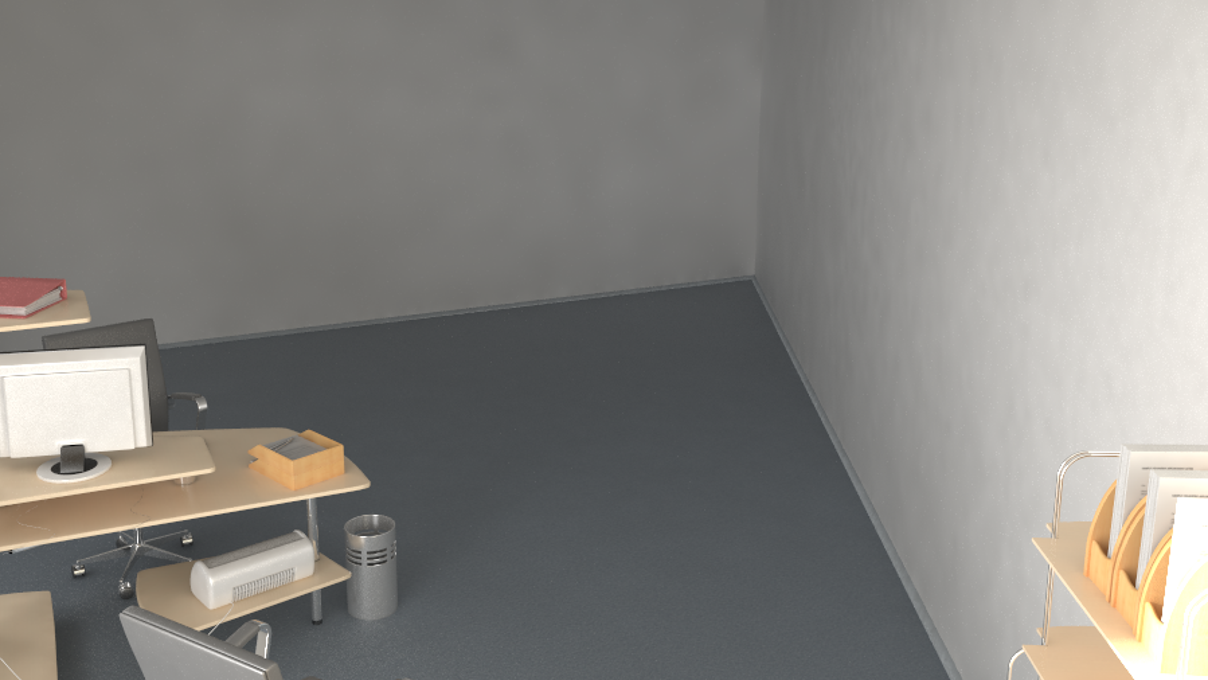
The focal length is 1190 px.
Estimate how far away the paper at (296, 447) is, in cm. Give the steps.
Edges: (266, 445), (326, 448)
Actual size ~ 22.7 cm
Size in the image = sqrt((326 - 266)**2 + (448 - 445)**2) = 60 px
Distance from the camera = focal length * actual size / size in the image = 1190 * 22.7 / 60 = 450.2 cm
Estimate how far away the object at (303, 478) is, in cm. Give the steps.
Edges: (249, 467), (345, 472)
Actual size ~ 36.2 cm
Size in the image = sqrt((345 - 249)**2 + (472 - 467)**2) = 96 px
Distance from the camera = focal length * actual size / size in the image = 1190 * 36.2 / 96 = 448.7 cm
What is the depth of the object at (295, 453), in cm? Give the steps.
Edges: (248, 451), (343, 458)
Actual size ~ 36.2 cm
Size in the image = sqrt((343 - 248)**2 + (458 - 451)**2) = 95 px
Distance from the camera = focal length * actual size / size in the image = 1190 * 36.2 / 95 = 453.5 cm
